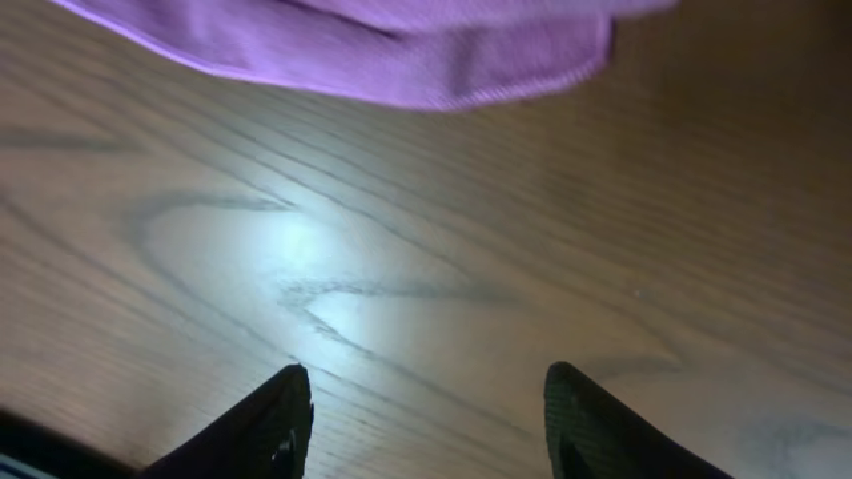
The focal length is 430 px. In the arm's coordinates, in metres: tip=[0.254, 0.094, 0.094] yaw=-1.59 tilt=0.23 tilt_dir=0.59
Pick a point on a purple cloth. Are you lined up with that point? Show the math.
Purple cloth: pixel (413, 53)
Spot straight below the gripper: (455, 257)
Gap right in the image ≈ -0.015 m
Gap up in the image ≈ 0.083 m
Image right, in the arm's axes = (cos(yaw), sin(yaw)) = (cos(-1.59), sin(-1.59)) = (-0.019, -1.000)
Image up, in the arm's axes = (-sin(yaw), cos(yaw)) = (1.000, -0.019)
Move = gap right × image right + gap up × image up = -0.015 × (-0.019, -1.000) + 0.083 × (1.000, -0.019) = (0.083, 0.013) m
Goal = tip + move = (0.254, 0.094) + (0.083, 0.013) = (0.337, 0.107) m
Length of the move = √(0.083² + 0.013²) = 0.084 m
Lined up (within 0.02 m)? 0.084 ≥ 0.02, so no
